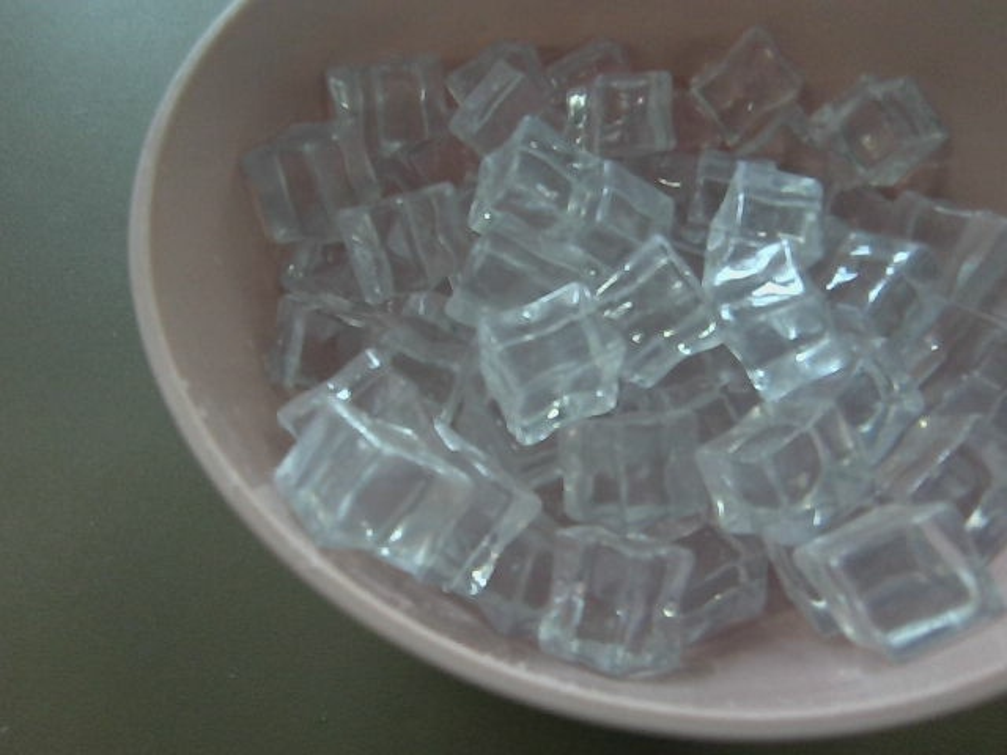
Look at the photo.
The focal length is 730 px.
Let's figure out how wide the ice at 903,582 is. My estimate is 26 millimetres.
